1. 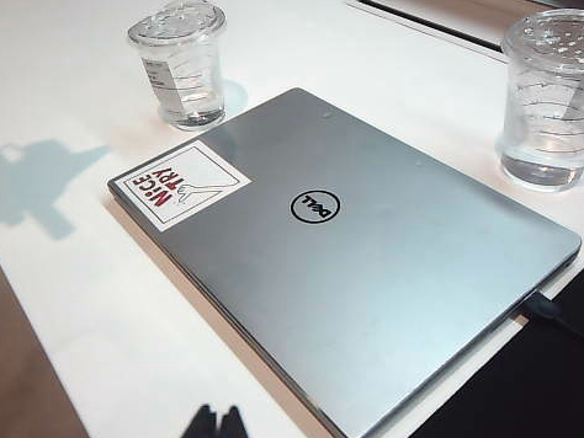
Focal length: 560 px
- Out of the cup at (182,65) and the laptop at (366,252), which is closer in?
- Closer: the laptop
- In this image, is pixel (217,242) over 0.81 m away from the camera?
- No.
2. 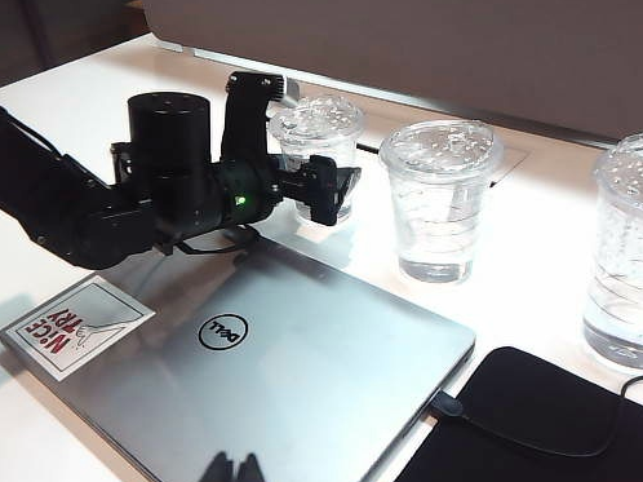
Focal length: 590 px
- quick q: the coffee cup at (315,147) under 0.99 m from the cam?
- Yes.
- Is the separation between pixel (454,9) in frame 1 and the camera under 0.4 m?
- No.
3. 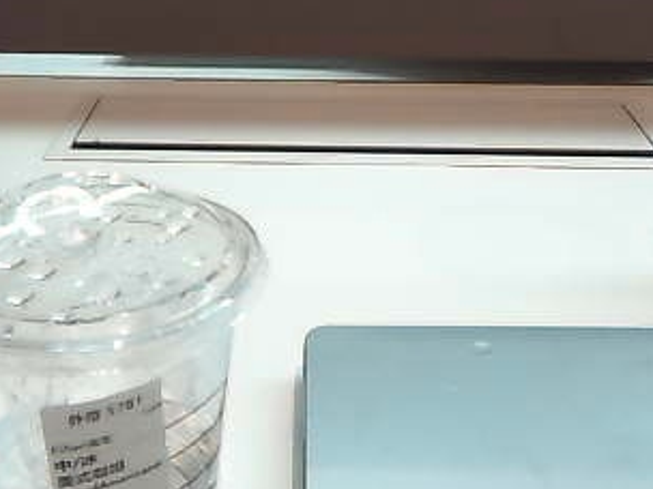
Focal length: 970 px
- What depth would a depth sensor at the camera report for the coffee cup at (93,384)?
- I'd say 0.259 m.
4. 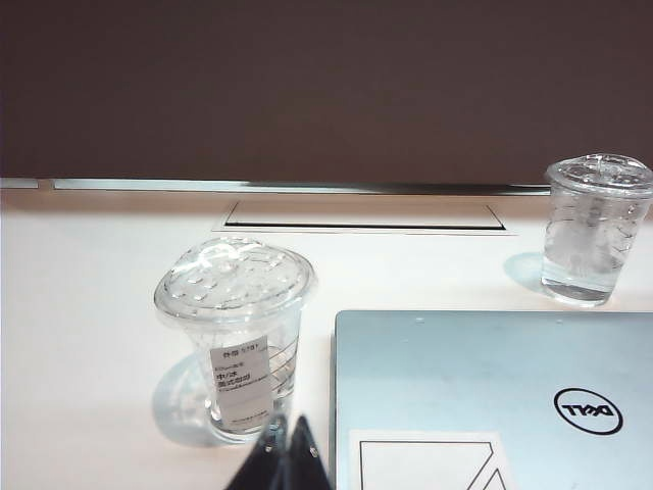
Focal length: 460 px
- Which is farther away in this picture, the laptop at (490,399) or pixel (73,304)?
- I'd go with pixel (73,304).
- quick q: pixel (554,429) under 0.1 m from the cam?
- No.
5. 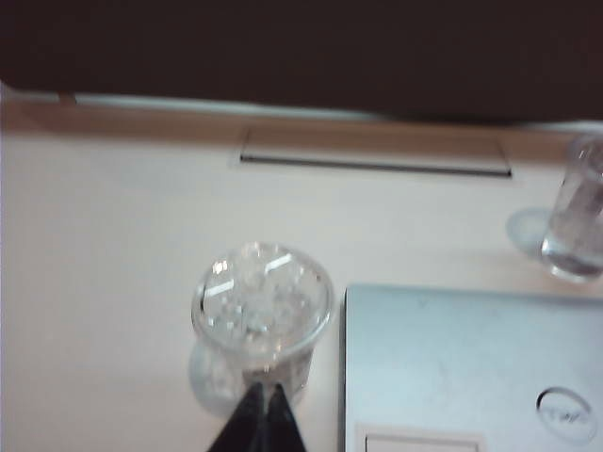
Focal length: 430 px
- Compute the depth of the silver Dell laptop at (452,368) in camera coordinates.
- That's 0.345 m.
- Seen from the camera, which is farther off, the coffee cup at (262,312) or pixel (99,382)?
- Pixel (99,382), I'd say.
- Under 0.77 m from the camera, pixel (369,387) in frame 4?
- Yes.
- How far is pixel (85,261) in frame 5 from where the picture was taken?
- 0.455 m from the camera.
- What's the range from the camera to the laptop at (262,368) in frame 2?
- Roughly 0.435 m.
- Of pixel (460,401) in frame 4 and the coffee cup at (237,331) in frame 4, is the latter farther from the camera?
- No.
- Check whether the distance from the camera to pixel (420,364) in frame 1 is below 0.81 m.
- Yes.
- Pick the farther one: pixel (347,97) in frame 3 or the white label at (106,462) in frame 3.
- Pixel (347,97) in frame 3 is the more distant one.
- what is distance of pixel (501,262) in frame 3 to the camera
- Its depth is about 0.501 m.
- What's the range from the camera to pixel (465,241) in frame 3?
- Approximately 0.521 m.
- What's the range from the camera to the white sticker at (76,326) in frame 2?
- Around 0.488 m.
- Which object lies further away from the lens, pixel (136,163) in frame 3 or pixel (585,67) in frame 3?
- Pixel (585,67) in frame 3 lies farther out.
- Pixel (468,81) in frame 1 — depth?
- Maybe 0.620 m.
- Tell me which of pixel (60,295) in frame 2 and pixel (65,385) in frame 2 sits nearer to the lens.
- Going with pixel (65,385) in frame 2.
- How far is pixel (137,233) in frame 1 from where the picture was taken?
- About 0.481 m from the camera.
